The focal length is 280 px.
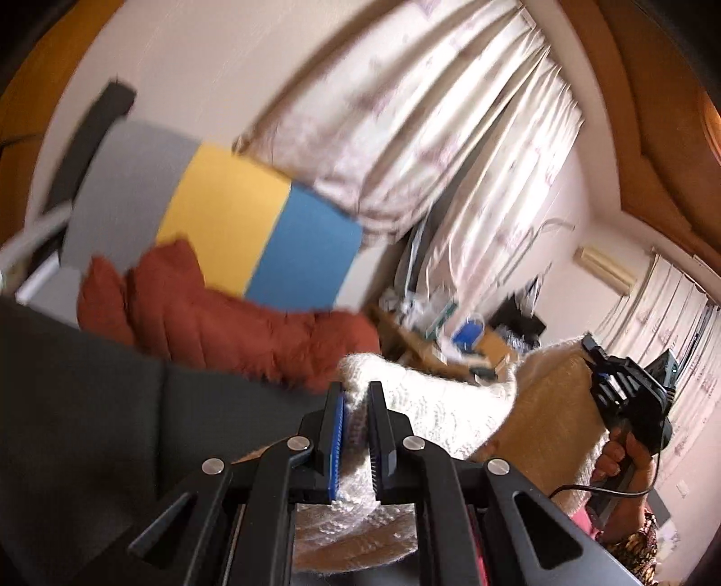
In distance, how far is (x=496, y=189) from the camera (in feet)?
4.176

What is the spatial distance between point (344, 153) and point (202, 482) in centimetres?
107.1

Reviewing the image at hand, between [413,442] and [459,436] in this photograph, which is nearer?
[413,442]

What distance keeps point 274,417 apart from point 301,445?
1.487ft

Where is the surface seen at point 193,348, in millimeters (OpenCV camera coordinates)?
(-364, 78, 548)

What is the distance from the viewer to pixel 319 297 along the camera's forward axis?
1.102 m

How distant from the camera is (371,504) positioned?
0.114m

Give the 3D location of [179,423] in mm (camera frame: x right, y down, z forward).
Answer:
(-268, 168, 339)

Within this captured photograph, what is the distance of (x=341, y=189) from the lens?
1.014 m

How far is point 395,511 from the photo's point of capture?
0.117 m

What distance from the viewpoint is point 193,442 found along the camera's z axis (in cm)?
33.0

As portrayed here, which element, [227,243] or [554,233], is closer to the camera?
[227,243]

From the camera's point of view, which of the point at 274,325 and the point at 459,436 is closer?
the point at 459,436

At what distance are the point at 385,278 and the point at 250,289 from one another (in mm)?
823

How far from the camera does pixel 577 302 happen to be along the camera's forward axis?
7.350 feet

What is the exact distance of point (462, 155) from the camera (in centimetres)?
109.5

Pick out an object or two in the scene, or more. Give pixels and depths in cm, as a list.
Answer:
- curtains (450, 135): 97.8 cm

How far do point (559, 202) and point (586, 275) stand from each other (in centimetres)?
105.6
